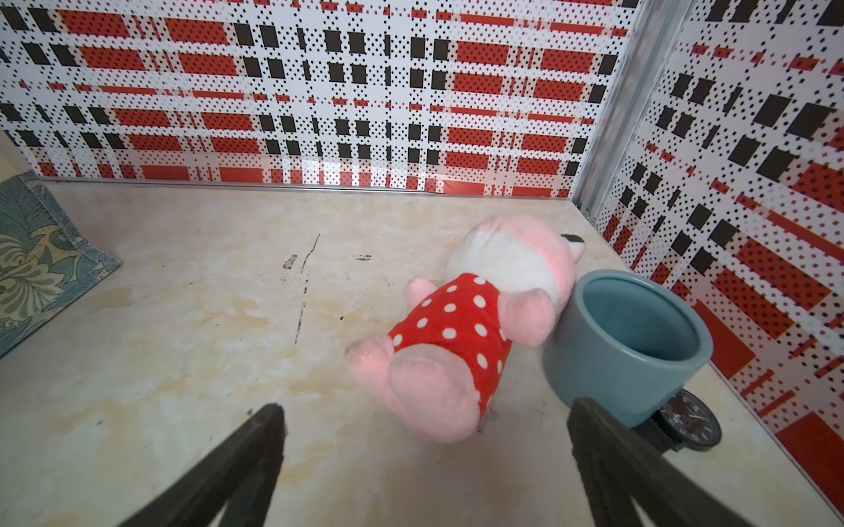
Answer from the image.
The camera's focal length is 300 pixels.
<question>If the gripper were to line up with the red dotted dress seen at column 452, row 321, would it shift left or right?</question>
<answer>To center on the red dotted dress seen at column 452, row 321, the arm must translate right.</answer>
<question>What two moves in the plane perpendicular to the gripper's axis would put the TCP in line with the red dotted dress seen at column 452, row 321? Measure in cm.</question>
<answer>Aligning the claw with the red dotted dress seen at column 452, row 321 in gripper coordinates takes 1.7 centimetres right and 2.5 centimetres down.</answer>
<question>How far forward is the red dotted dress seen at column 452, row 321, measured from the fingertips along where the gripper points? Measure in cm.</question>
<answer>The fingertips would draw level with the red dotted dress seen at column 452, row 321 after a forward move of 8.5 centimetres.</answer>
